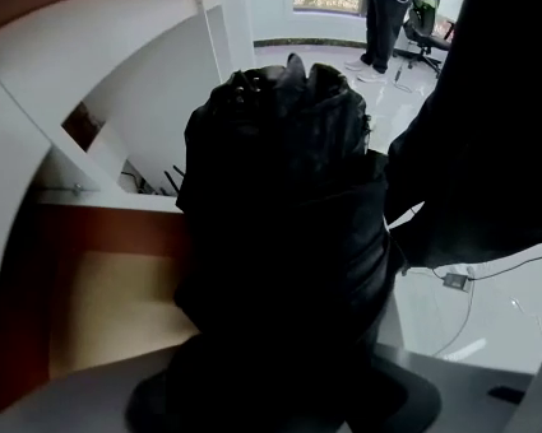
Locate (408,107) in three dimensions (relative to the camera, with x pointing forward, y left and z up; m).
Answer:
(1.664, -1.412, 1.212)

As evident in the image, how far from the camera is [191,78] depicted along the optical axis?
489mm

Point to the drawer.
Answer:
[119,306]

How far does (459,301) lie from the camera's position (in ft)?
1.848

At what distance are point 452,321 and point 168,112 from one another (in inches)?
52.12

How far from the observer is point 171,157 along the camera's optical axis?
719 mm

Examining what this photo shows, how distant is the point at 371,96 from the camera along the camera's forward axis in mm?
1677

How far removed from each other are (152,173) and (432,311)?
131.9 cm

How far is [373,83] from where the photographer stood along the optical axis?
5.559 ft

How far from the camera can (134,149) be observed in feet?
2.282

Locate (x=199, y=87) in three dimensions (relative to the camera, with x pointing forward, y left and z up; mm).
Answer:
(512, 209, 383)

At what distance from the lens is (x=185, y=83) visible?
501 mm

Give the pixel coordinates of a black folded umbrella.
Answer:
(285, 206)

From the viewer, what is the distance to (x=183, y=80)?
49.4 cm
